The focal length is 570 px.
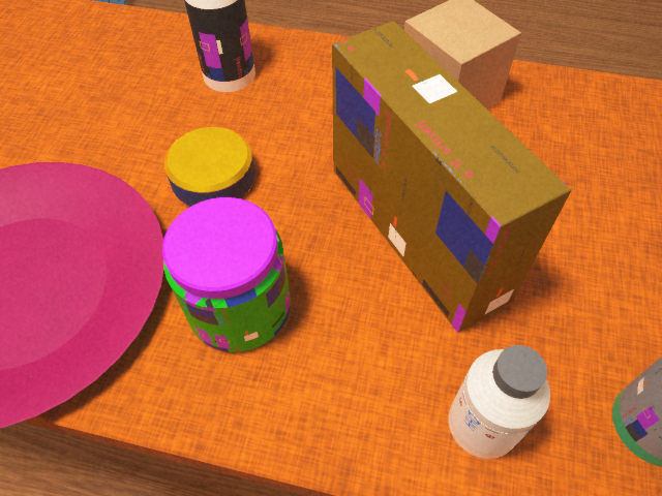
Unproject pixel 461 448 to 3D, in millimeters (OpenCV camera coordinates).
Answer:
(99, 152, 433)

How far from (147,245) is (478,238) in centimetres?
29.6

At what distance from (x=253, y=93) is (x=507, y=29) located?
0.279 meters

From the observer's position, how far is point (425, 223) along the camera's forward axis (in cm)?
44.9

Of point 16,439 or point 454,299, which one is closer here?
point 454,299

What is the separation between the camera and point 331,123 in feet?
2.054

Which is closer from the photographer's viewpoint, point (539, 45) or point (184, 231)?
point (184, 231)

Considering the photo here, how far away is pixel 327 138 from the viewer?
0.613m

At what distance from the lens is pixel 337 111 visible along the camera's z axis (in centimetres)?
50.9

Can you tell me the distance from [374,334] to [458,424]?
0.105 meters

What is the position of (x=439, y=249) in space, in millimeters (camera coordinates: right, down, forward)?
(84, 1, 448)

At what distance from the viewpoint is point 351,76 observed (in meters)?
0.455

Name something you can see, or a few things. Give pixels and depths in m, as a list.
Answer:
- bottle [500,401]: 0.359 m
- can [210,165]: 0.547 m
- jar [228,273]: 0.400 m
- box [439,174]: 0.397 m

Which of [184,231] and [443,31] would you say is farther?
[443,31]

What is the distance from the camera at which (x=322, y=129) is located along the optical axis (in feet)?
2.037

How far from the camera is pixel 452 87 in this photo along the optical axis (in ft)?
1.406

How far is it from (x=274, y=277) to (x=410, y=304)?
0.140 meters

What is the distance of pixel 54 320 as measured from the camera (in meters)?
0.492
